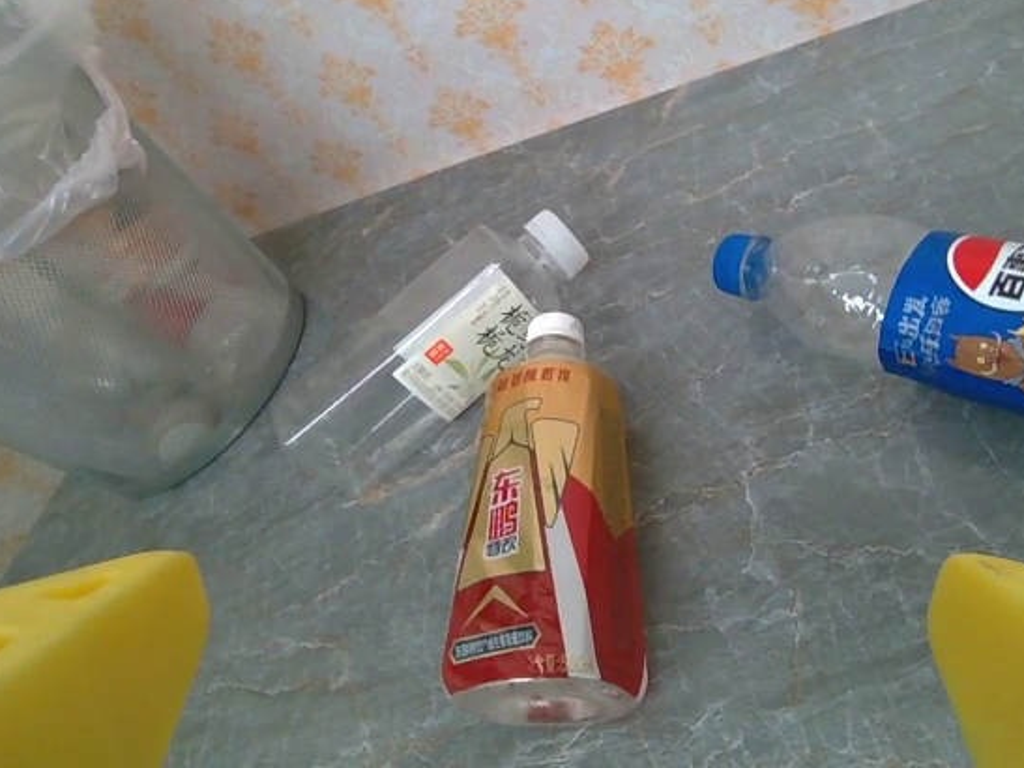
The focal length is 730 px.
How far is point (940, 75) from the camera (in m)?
0.41
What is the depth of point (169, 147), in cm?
69.0
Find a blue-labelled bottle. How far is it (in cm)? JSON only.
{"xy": [970, 319], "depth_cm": 25.6}
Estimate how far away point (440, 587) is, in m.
0.36
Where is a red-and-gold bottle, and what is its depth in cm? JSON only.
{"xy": [541, 544], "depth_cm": 27.0}
